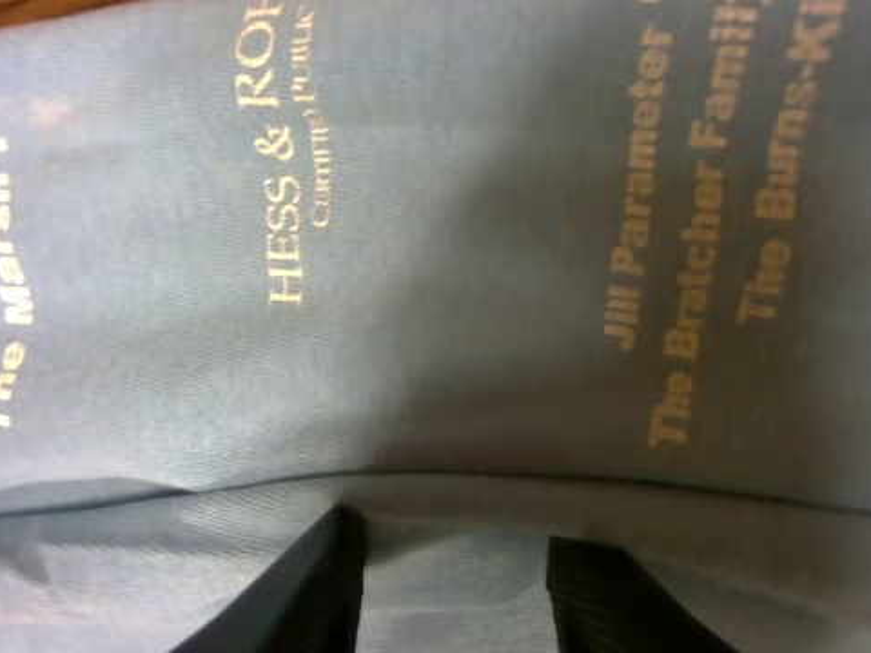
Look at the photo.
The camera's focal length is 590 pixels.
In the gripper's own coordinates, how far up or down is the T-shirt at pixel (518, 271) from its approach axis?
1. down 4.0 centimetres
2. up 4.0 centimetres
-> 2.
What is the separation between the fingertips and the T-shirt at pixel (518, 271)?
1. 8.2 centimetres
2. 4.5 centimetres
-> 2.
